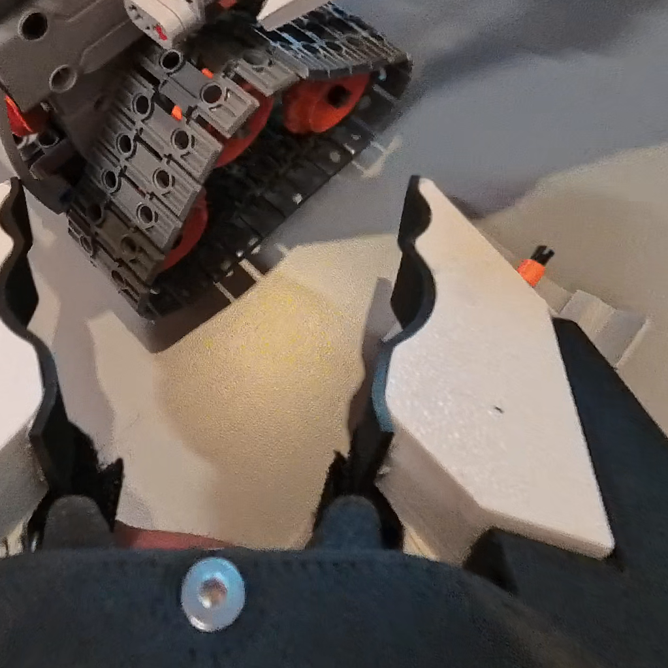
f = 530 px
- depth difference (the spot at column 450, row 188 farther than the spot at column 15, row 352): 13.3 cm
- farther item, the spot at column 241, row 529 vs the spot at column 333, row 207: the spot at column 333, row 207
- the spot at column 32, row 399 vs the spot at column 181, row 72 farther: the spot at column 181, row 72
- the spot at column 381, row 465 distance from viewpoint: 7.9 cm
